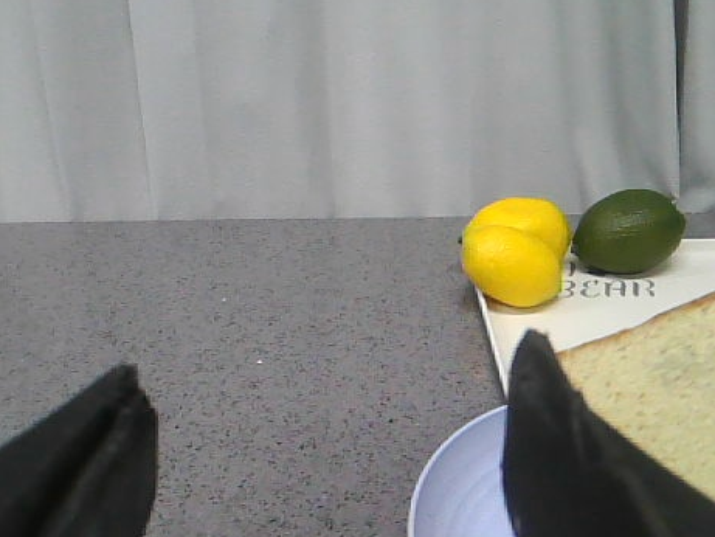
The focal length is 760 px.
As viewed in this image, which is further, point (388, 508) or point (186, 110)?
point (186, 110)

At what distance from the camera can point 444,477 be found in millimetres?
377

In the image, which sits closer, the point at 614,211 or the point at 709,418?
the point at 709,418

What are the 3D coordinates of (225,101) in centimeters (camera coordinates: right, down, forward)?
(-12.7, -16.1, 73.0)

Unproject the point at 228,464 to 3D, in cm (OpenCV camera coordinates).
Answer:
(-7.2, 11.0, 42.8)

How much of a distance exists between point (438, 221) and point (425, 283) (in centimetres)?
14.7

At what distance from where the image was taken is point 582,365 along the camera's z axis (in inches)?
12.12

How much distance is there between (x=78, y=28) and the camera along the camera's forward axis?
0.693 metres

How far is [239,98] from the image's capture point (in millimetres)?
729

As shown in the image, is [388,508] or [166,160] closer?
[388,508]

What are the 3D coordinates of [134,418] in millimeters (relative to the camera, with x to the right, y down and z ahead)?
(-29, 19, 98)

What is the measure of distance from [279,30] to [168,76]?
0.115m

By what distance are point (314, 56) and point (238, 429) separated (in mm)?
398

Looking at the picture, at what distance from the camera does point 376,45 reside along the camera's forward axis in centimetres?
71.6

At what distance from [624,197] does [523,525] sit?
1.837 feet

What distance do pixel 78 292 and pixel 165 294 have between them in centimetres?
7.5

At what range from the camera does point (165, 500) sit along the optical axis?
40.3 cm

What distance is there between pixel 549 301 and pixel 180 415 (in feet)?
0.969

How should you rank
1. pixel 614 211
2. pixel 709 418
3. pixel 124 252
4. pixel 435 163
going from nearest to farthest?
pixel 709 418, pixel 614 211, pixel 124 252, pixel 435 163

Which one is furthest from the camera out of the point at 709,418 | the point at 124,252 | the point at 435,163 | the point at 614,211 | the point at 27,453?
the point at 435,163

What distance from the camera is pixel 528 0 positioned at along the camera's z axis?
0.691m

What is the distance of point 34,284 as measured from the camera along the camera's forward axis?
65.2 centimetres

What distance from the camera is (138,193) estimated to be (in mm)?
769
